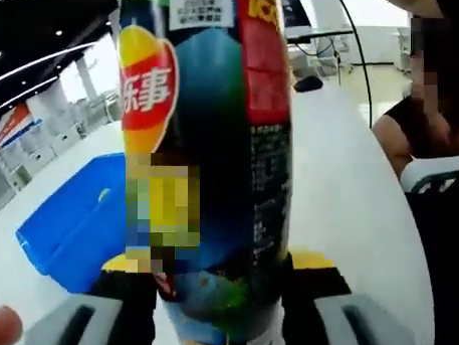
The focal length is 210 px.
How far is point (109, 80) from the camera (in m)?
4.660
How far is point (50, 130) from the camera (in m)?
1.841
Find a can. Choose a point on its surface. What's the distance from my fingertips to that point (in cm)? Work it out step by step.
Where the fingertips would meet: pixel (215, 232), depth ≈ 12.4 cm
Can: pixel (206, 76), depth ≈ 5.3 cm
Forward = object depth - fingertip depth = 5.3 - 12.4 = -7.1 cm
Right of the fingertips ≈ -0.1 cm
Down from the fingertips ≈ -7.0 cm
Distance = √(forward² + right² + down²) = √((-7.1)² + (-0.1)² + (-7.0)²) = 10.0 cm
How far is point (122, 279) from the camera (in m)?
0.070
